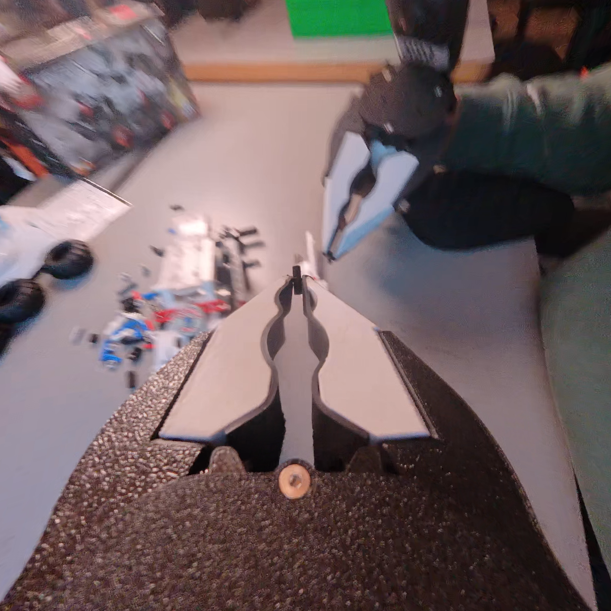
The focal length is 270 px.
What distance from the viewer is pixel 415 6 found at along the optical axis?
156 millimetres

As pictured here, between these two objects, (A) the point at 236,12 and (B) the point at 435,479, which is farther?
(A) the point at 236,12

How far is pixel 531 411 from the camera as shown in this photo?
22.3 cm

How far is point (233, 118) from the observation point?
0.523 metres

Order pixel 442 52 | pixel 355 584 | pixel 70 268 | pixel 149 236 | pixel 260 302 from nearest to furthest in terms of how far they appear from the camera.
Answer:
pixel 355 584 → pixel 260 302 → pixel 442 52 → pixel 70 268 → pixel 149 236

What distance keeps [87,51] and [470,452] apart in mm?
620

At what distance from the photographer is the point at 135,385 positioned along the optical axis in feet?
0.866

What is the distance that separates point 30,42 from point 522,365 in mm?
744

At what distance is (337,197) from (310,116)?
1.183 ft

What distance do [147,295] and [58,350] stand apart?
4.20 inches

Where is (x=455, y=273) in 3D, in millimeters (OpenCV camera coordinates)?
(162, -35, 298)

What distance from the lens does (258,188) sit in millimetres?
406

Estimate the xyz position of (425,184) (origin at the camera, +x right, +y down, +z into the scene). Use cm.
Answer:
(14.9, -15.2, 34.6)

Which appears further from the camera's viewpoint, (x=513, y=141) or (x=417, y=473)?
(x=513, y=141)

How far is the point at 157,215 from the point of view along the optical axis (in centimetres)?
39.5

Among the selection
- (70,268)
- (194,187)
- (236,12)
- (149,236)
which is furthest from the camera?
(236,12)

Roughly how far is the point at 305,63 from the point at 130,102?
332 mm

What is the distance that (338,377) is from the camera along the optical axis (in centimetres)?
7.9

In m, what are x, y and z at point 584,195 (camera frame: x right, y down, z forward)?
(0.317, -0.126, 0.316)

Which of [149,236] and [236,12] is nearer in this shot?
[149,236]

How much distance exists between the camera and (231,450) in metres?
0.060

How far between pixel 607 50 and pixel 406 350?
121.2 cm

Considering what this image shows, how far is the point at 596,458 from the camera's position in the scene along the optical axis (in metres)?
0.180
